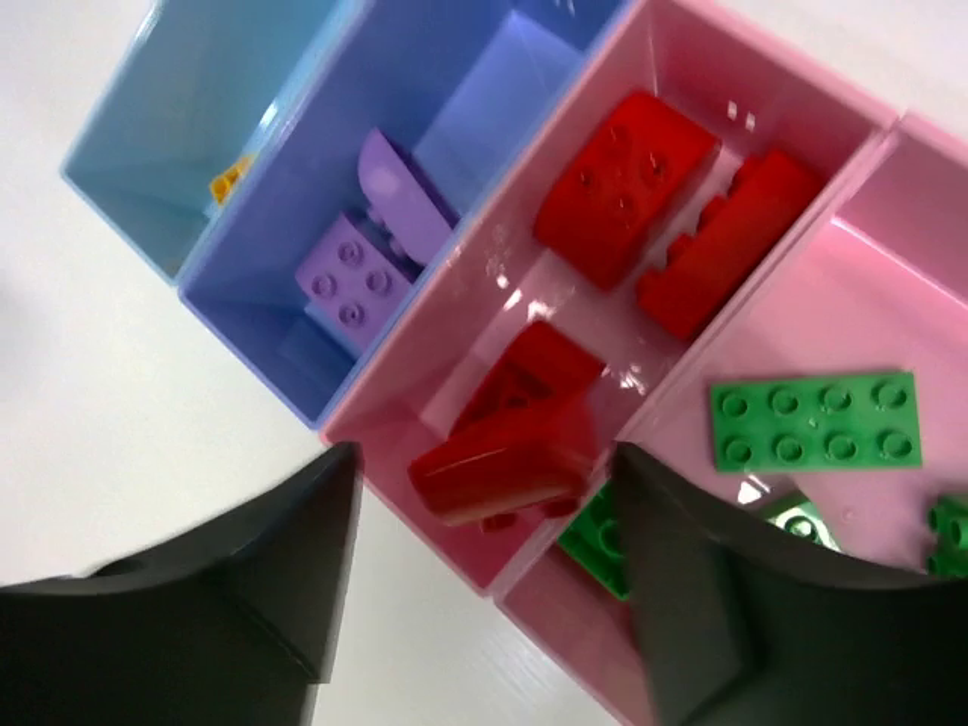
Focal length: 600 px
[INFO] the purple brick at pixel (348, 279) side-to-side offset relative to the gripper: Left: 5 centimeters
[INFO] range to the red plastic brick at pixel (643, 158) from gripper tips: 11 centimeters
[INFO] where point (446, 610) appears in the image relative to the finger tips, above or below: Below
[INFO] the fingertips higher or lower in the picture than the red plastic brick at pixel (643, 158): Lower
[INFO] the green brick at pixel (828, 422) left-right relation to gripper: Right
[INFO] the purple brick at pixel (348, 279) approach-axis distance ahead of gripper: 9 centimeters
